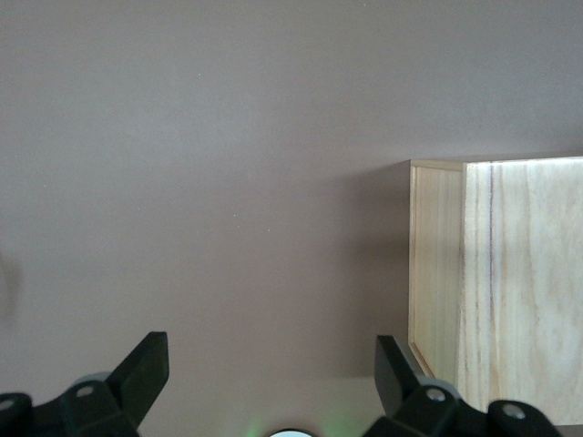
Query: In this image, which is closer: the box located at (496, 292) or the spot at pixel (406, 269)? Answer in JSON.
Result: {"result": "box located at (496, 292)"}
Query: is the spot at pixel (434, 203) behind the spot at pixel (101, 89) depth-wise
Answer in JSON.
Result: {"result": false}
Query: Distance of the spot at pixel (70, 412) from the lens in centimetres? Answer in JSON.
Result: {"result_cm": 9.7}
Query: Can you tell if the spot at pixel (84, 365) is more than 100 centimeters away from the camera? Answer in JSON.
Result: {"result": false}
Query: Tell me the distance between the camera and the spot at pixel (63, 176). Report lengths in centimetres. Answer in JSON.
Result: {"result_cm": 61.6}
Query: does the spot at pixel (440, 366) sit further than 40 centimeters away from the lens
Answer in JSON.
Result: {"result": true}
Query: Checking: how far is the box located at (496, 292) from the spot at pixel (63, 176) in centimetres? Answer in JSON.
Result: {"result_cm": 69.7}
